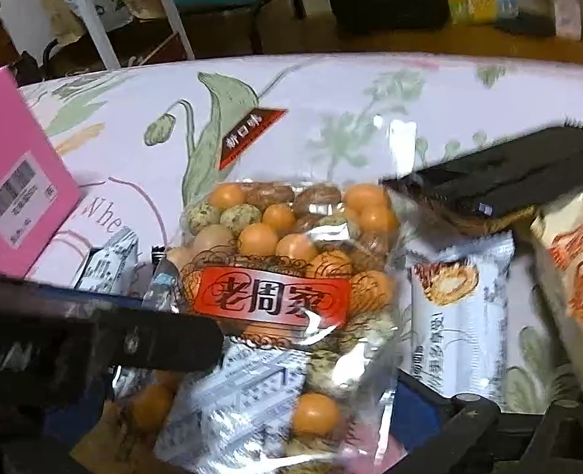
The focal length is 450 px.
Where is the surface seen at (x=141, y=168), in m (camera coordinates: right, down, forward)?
(-0.099, -0.047, 0.289)

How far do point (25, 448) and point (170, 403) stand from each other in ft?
0.262

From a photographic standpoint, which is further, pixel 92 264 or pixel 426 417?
pixel 92 264

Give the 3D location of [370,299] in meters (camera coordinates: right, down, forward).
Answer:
(0.028, 0.021, 0.155)

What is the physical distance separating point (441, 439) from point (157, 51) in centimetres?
126.1

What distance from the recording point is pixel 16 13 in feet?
4.691

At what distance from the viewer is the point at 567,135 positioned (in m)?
0.191

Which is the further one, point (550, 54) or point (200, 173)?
point (550, 54)

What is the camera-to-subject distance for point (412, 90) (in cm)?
28.9

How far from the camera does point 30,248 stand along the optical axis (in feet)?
0.824

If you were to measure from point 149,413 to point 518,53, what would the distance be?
1397 millimetres

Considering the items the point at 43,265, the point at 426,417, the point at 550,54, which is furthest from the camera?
the point at 550,54

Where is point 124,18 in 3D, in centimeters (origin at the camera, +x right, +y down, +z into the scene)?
(-58.8, -82.1, 145.8)

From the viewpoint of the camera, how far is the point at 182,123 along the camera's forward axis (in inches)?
12.51

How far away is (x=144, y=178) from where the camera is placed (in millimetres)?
279

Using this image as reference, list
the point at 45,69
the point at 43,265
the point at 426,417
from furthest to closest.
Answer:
the point at 45,69
the point at 43,265
the point at 426,417

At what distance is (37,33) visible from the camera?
155.7 cm

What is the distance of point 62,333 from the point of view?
7.2 cm

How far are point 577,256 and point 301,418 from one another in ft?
0.355

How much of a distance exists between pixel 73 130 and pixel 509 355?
375mm

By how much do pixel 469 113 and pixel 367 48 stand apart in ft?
3.792

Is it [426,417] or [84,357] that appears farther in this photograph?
[426,417]

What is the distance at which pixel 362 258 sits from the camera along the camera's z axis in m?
0.166
